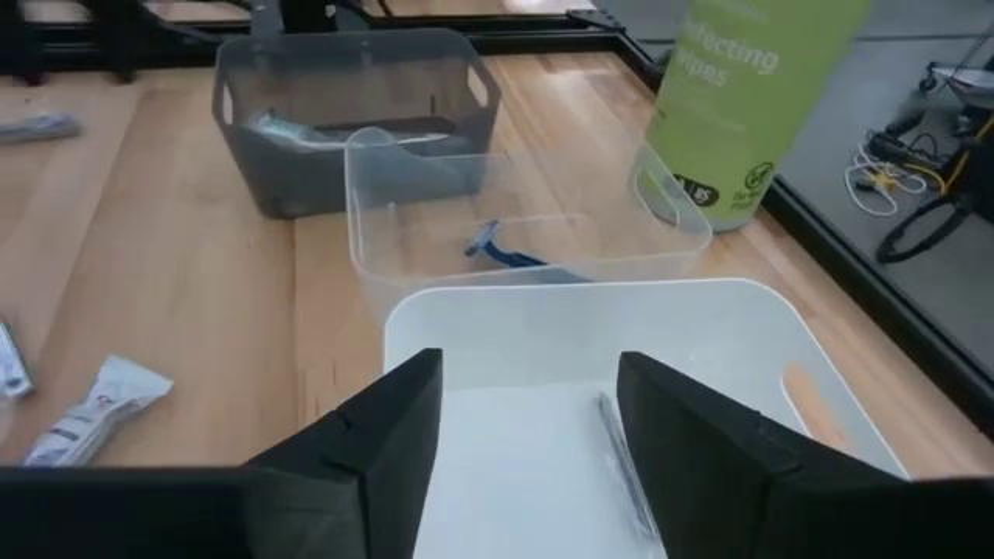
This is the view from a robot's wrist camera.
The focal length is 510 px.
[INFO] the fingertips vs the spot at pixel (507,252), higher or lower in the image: Lower.
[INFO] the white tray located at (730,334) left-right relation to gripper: Right.
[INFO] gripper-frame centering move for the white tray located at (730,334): 4.5 in right; 2.5 in down.
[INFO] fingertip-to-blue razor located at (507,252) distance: 10.4 in.
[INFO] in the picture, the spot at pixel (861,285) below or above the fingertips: Above.
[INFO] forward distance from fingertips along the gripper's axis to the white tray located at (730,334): 5.8 in.
